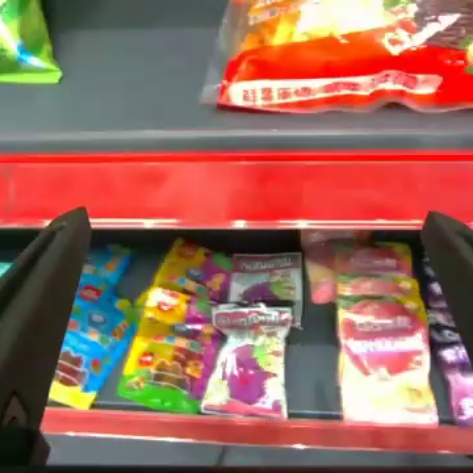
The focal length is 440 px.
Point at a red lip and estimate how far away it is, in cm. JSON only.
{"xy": [227, 191], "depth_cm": 21.8}
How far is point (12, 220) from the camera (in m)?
0.234
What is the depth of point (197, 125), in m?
0.224
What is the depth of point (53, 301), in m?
0.099
